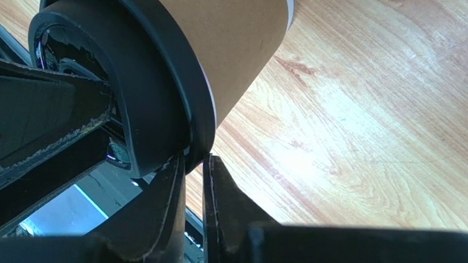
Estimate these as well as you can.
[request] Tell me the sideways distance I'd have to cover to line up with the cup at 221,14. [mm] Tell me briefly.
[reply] 11 mm to the right.
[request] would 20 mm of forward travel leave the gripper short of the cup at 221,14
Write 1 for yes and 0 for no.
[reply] 1
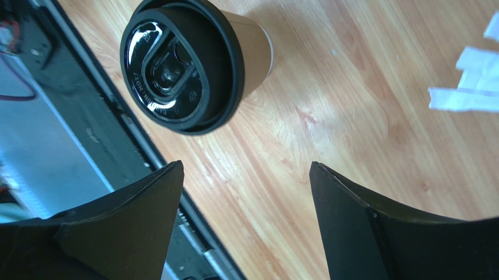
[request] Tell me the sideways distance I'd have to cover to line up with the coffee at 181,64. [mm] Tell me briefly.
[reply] 36 mm to the left.
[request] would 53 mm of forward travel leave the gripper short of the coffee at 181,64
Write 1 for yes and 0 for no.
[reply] 0
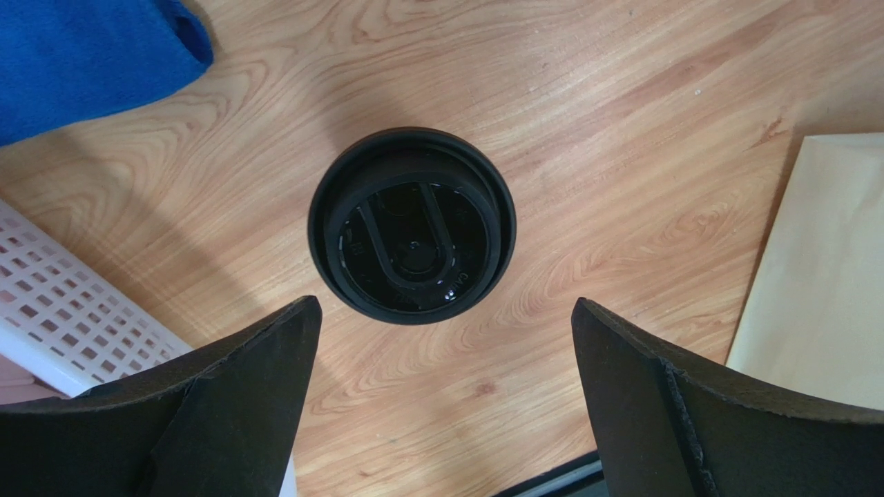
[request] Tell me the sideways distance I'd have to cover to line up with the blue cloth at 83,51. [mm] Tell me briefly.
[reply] 168 mm to the left.
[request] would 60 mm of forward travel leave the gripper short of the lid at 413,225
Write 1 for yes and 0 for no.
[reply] 0
